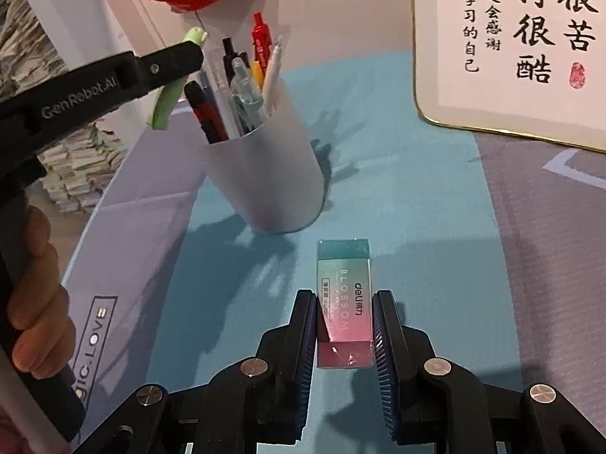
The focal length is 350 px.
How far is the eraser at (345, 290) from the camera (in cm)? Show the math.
Real size ≈ 4.7 cm
Opposite edges: (345, 240), (346, 368)
Apparent size = √((346 - 345)² + (368 - 240)²) = 128 px
Distance from the camera = focal length · real size / apparent size = 350 · 4.7 / 128 = 12.9 cm
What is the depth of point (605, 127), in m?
0.213
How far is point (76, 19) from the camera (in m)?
0.473
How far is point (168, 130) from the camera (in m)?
0.415
